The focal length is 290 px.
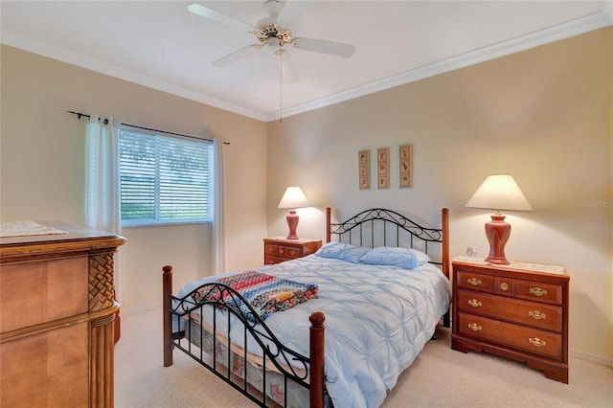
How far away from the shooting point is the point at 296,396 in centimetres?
149

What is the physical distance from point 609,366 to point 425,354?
1376 mm

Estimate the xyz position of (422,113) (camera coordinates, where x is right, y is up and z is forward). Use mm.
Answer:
(1289, 1003, 3238)

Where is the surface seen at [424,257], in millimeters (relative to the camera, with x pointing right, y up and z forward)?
(1191, -535, 2943)

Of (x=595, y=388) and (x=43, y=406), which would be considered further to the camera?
(x=595, y=388)

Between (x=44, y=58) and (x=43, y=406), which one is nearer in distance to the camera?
(x=43, y=406)

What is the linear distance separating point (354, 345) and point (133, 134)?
3.30 meters

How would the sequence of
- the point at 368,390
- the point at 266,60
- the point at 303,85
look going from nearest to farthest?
the point at 368,390, the point at 266,60, the point at 303,85

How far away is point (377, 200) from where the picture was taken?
359 centimetres

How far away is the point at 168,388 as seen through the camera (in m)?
2.04

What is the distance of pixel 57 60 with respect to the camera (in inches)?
111

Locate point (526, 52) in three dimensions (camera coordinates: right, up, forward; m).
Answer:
(1.98, 1.37, 2.63)

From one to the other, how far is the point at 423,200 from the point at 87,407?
318 cm

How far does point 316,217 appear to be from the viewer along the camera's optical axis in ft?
13.8

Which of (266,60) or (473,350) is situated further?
(266,60)

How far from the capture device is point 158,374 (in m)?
2.20

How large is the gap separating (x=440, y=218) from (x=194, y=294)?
250 centimetres

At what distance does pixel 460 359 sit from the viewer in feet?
7.88

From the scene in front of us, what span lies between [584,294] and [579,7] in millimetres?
2253

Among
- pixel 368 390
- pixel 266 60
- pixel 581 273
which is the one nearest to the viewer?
pixel 368 390

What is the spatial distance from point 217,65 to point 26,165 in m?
1.99

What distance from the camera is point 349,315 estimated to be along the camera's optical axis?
5.54ft

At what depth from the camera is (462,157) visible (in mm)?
2979
